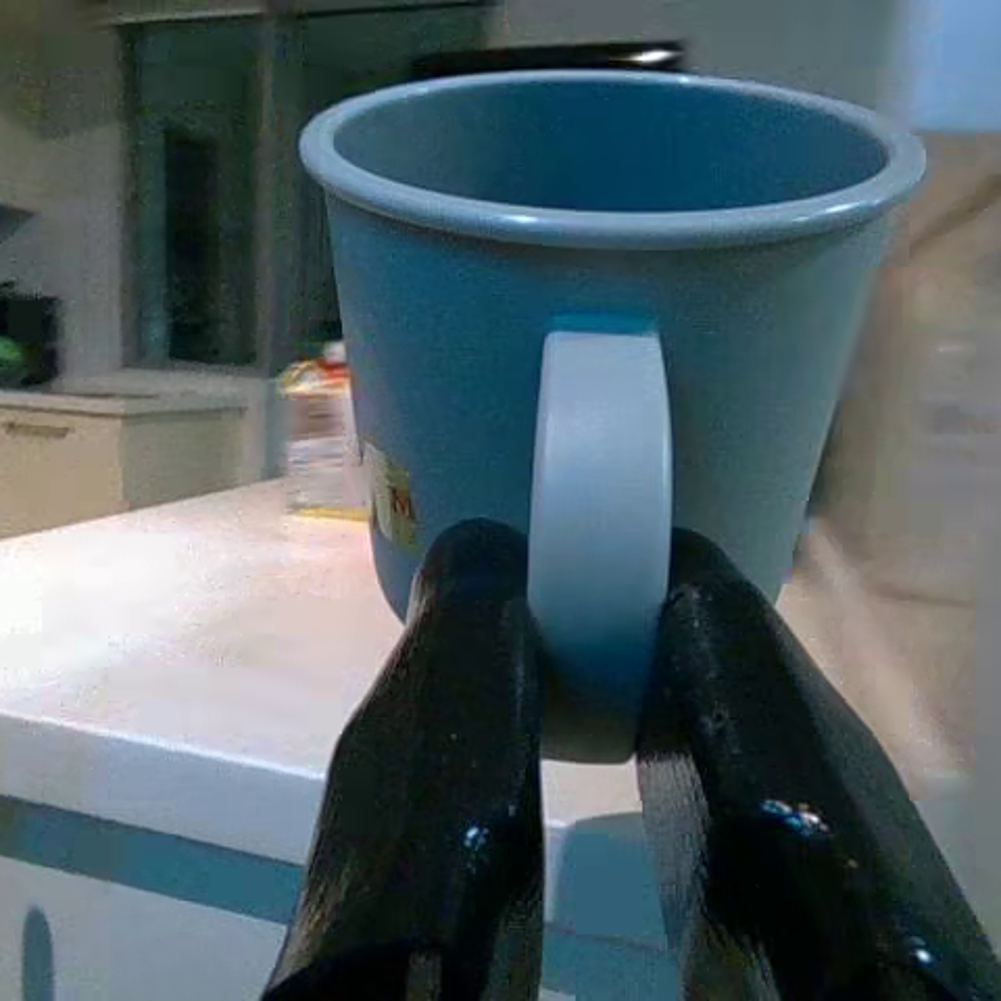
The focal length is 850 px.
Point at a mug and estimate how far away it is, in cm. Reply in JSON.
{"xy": [603, 272], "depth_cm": 8.7}
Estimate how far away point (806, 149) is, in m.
0.132
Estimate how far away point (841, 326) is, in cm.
10.5
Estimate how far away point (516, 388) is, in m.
0.097
